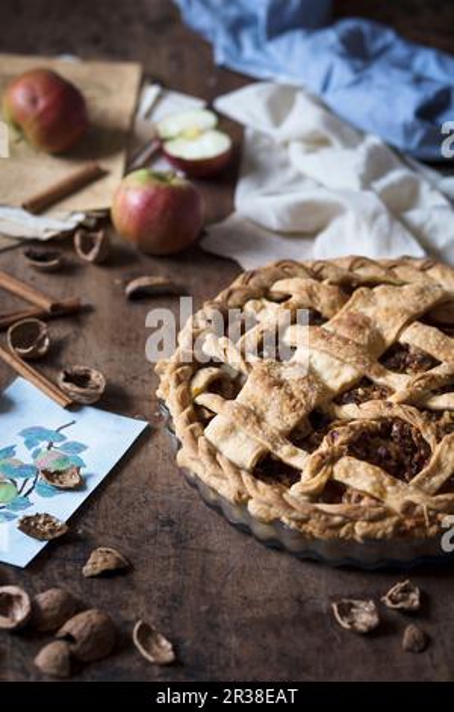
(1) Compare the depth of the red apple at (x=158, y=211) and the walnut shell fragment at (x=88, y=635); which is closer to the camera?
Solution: walnut shell fragment
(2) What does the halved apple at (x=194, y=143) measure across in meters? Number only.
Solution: 0.07
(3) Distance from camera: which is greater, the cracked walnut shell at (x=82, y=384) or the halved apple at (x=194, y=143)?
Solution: halved apple
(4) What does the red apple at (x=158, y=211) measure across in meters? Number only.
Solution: 0.07
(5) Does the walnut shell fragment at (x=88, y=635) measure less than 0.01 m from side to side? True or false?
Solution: false
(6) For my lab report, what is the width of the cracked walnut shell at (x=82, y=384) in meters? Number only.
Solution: 0.03
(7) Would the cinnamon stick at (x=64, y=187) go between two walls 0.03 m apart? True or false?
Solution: true
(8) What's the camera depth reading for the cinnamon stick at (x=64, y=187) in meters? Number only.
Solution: 1.31
